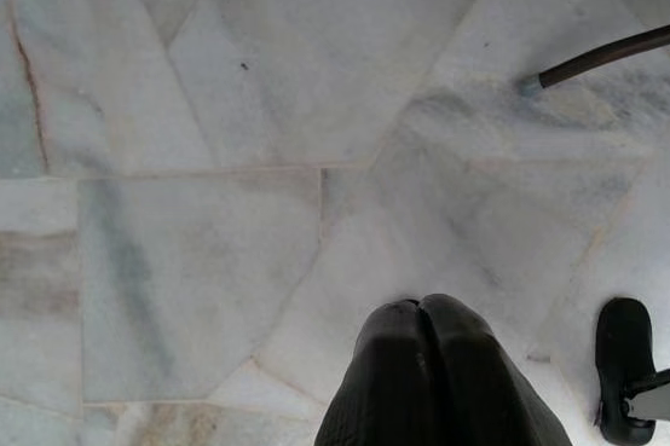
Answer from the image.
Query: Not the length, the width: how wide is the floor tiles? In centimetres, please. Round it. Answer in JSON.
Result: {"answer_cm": 30}
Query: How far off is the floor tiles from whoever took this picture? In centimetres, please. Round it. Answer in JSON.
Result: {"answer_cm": 69}
